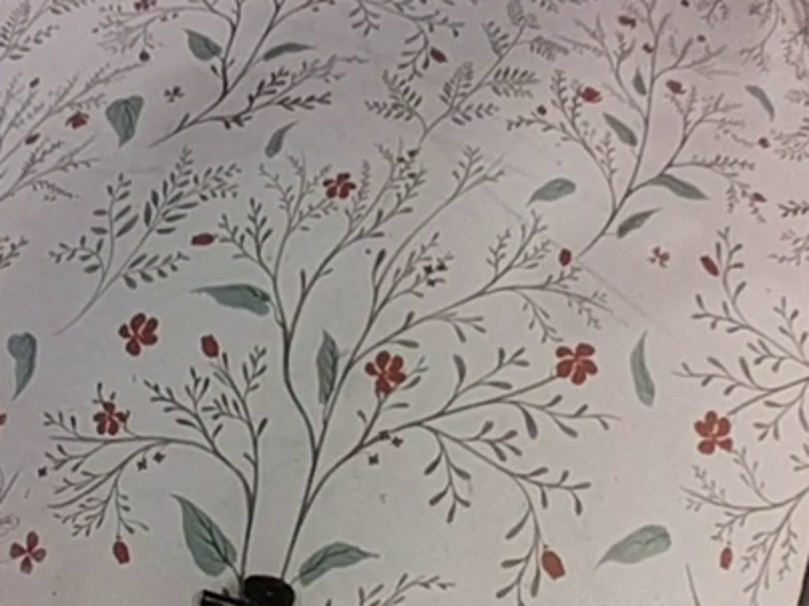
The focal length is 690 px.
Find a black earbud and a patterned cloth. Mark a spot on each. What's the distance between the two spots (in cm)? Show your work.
Black earbud: at (265, 600), depth ≈ 21.3 cm
Patterned cloth: at (386, 263), depth ≈ 27.0 cm
Offset across the image ≈ 12.5 cm
Depth offset = 27.0 − 21.3 = 5.7 cm
Straight-line distance = √(offset across the image² + depth offset²) = √(12.5² + 5.7²) = 13.7 cm
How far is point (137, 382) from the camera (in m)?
0.249
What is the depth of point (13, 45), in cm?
33.5
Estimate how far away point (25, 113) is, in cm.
31.0
